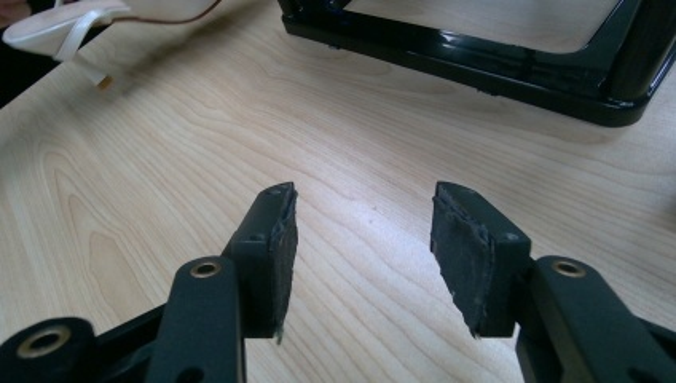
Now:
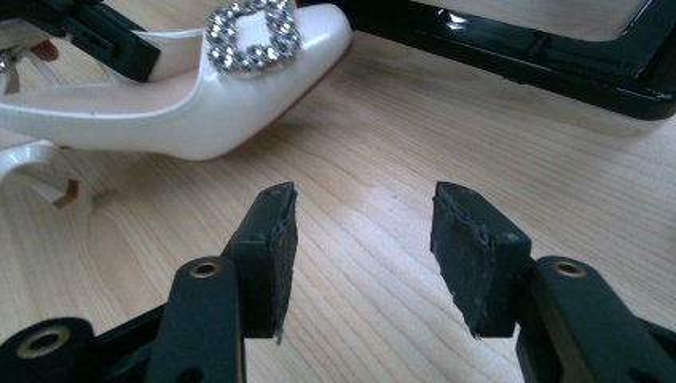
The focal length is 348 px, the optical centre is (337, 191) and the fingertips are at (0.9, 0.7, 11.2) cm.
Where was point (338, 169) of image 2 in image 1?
[321, 184]
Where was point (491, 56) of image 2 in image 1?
[467, 71]
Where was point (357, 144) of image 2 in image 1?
[340, 159]
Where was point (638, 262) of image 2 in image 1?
[602, 265]
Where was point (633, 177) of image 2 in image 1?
[598, 183]
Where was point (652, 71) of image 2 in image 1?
[612, 80]
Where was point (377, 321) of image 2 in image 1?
[356, 329]
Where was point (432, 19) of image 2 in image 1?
[412, 37]
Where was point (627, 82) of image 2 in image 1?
[590, 91]
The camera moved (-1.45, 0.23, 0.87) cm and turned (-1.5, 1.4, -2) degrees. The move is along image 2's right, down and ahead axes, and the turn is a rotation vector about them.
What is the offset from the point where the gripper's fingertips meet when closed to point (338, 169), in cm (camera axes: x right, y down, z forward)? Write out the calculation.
Match in image 1: (321, 184)
Lens distortion: small
Without the rotation = (321, 184) rotated by (1.5, -1.4, 2) degrees = (313, 174)
Shift in x = 313 - 338 = -25 px
Pixels from centre = 313 - 337 = -24 px
Depth = (focal length * move right - pixels from centre * move ahead) / shift = (348 * (-1.45) - (-24) * 0.87) / (-25) = (-504.6 - (-20.88)) / (-25) = -483.72 / (-25) = 19.3 cm
Right of the camera = (x - centre x) * depth / focal length = (338 - 337) * 19.3 / 348 = 0.1 cm
Down from the camera = (y - centre y) * depth / focal length = (169 - 191) * 19.3 / 348 = -1.2 cm
From the fingertips = (right, down, depth) - fingertips = (0.1, -1.2, 19.3) - (0.9, 0.7, 11.2) = (-0.8, -1.9, 8.1) cm
Is that point where the fingertips would close? no
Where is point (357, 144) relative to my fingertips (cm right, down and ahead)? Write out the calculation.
Match in image 1: (340, 159)
Lens distortion: small
Without the rotation = (340, 159) rotated by (1.5, -1.4, 2) degrees = (333, 150)
Shift in x = 333 - 357 = -24 px
Pixels from centre = 333 - 337 = -4 px
Depth = (focal length * move right - pixels from centre * move ahead) / shift = (348 * (-1.45) - (-4) * 0.87) / (-24) = (-504.6 - (-3.48)) / (-24) = -501.12 / (-24) = 20.9 cm
Right of the camera = (x - centre x) * depth / focal length = (357 - 337) * 20.9 / 348 = 1.2 cm
Down from the camera = (y - centre y) * depth / focal length = (144 - 191) * 20.9 / 348 = -2.8 cm
From the fingertips = (right, down, depth) - fingertips = (1.2, -2.8, 20.9) - (0.9, 0.7, 11.2) = (0.3, -3.5, 9.7) cm
Is that point where the fingertips would close? no
